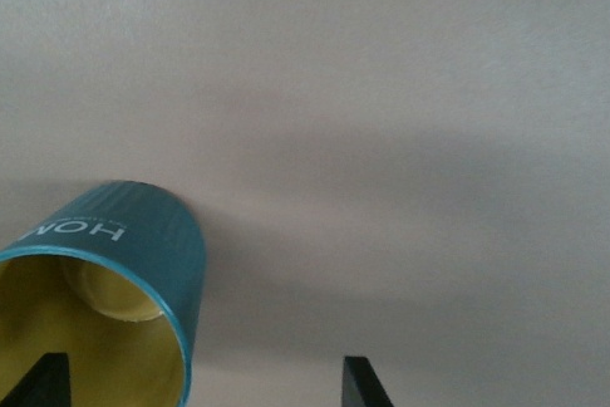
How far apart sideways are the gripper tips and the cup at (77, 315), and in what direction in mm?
It's 70 mm to the left.
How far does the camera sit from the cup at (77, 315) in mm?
The depth is 239 mm.
